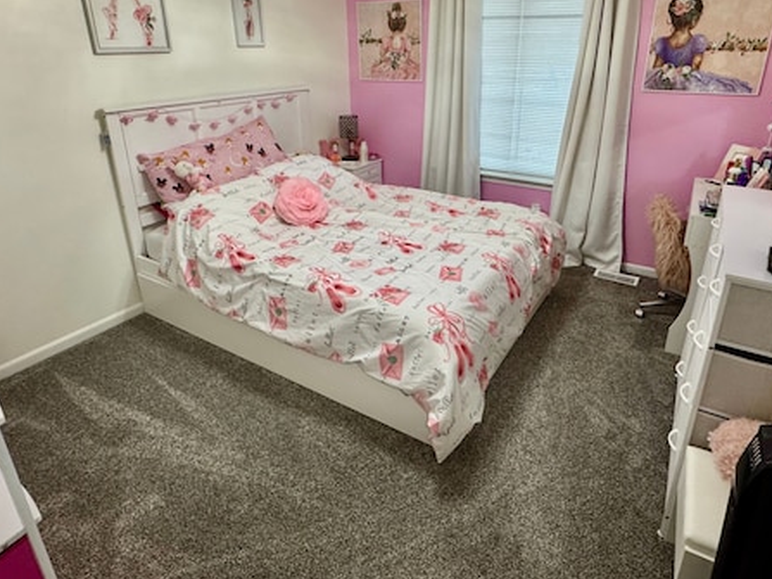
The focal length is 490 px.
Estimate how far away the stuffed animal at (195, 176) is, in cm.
282.4
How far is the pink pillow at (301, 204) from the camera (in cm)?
282.8
